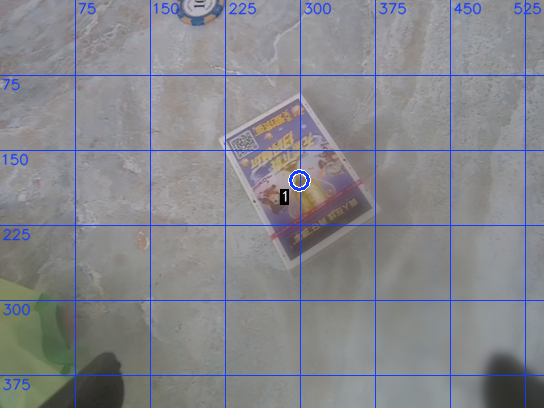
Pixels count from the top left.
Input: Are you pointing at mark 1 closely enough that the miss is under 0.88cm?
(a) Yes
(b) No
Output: (b) No
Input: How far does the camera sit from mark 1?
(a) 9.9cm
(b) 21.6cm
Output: (b) 21.6cm
